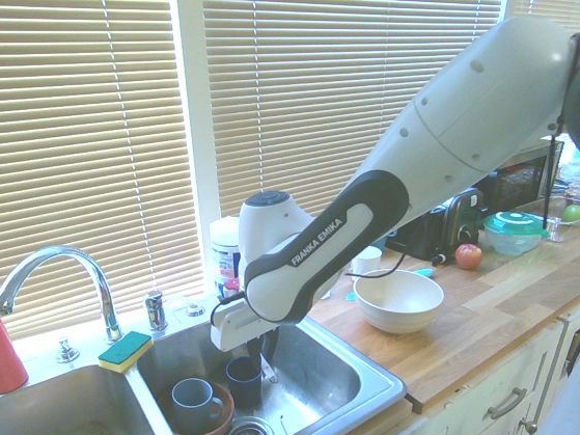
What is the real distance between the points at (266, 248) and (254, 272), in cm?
9.4
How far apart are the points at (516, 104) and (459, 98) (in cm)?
4.5
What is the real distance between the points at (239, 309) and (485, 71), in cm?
45.4
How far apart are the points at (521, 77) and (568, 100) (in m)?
0.048
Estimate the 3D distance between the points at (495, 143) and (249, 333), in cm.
46.3
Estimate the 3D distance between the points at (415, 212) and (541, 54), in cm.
16.4
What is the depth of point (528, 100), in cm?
34.5
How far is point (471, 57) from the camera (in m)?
0.367
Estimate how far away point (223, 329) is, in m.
0.659
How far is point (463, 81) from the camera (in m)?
0.368
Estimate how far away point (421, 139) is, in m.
0.399
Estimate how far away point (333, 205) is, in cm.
44.3
